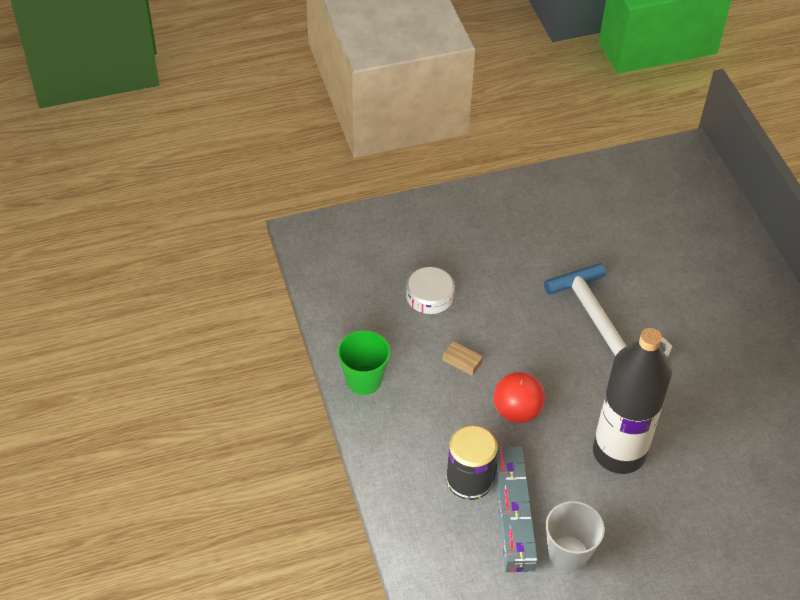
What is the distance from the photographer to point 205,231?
3.285 m

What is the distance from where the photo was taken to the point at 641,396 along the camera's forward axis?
1.981m

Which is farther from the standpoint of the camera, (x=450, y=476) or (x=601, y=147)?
(x=601, y=147)

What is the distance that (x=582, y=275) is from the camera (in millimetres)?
2376

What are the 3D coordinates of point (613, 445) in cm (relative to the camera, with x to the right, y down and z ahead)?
(33.4, 22.8, 210.0)

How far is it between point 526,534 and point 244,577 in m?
0.867

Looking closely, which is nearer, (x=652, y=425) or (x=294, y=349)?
(x=652, y=425)

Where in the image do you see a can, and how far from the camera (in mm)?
[430,290], 2336 mm

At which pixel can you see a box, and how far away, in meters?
[514,510], 2.066 meters

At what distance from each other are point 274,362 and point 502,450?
3.350ft

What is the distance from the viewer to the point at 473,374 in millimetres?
2268

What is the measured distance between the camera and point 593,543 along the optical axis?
203.2 cm

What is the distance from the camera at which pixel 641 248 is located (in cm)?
245.0

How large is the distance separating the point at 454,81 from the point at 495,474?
4.791ft

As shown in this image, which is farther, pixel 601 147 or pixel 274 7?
pixel 274 7

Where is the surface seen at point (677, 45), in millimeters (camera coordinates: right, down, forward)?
(754, -691, 3642)

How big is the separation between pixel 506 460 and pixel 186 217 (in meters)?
1.453

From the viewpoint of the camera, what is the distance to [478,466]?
6.678ft

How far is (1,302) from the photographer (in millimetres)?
3138
